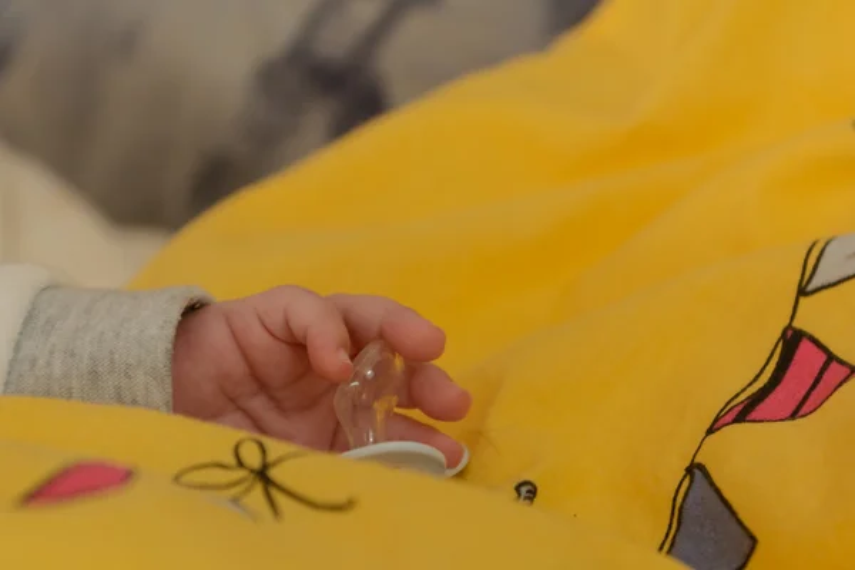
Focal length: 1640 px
Operator: What's the length of the vector from pixel <730, 458> to the pacifier at <376, 411>? Reply in plain English.
Robot: Best guess: 9.5 cm.
Operator: What's the length of the vector from the white pacifier shield at <409, 458> to pixel <542, 140>? Reply in plain English.
Robot: Best guess: 17.6 cm.
Operator: What's the length of the vector from pixel <50, 431> to pixel <559, 121>? Reply in plain English.
Robot: Best guess: 24.2 cm.
